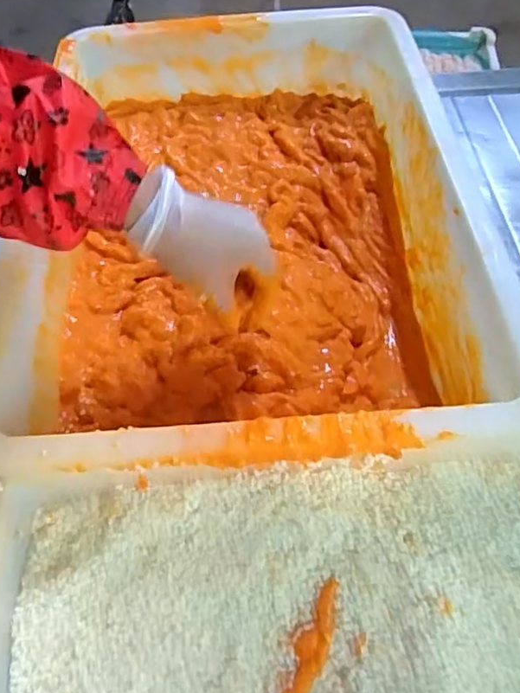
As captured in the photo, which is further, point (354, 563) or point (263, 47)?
point (263, 47)

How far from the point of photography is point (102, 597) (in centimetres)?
39.0

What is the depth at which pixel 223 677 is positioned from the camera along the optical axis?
0.396 meters

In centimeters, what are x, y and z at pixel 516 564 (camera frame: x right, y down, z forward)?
(15.6, 13.0, 38.9)

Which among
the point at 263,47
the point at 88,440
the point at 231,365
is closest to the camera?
the point at 88,440

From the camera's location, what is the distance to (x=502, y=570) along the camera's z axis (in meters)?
0.390

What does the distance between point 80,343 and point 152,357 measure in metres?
0.070

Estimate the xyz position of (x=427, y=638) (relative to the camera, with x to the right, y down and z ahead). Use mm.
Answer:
(98, 169, 380)

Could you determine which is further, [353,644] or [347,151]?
[347,151]

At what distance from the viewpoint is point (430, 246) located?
51.8cm

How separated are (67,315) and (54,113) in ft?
0.766

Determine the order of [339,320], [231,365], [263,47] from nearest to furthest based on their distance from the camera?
[231,365] < [339,320] < [263,47]

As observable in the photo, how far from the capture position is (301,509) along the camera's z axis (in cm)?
40.0

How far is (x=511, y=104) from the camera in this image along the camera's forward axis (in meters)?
0.731

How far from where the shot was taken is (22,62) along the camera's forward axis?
33.8cm

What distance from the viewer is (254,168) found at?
613 millimetres

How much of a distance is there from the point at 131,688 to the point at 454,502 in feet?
0.752

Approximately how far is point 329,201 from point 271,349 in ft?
0.682

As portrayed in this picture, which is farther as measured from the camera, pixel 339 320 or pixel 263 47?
pixel 263 47

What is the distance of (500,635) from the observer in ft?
1.265

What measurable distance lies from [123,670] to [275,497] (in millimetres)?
135

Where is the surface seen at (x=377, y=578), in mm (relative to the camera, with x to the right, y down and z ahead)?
(73, 142, 396)

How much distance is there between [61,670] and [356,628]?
0.180m
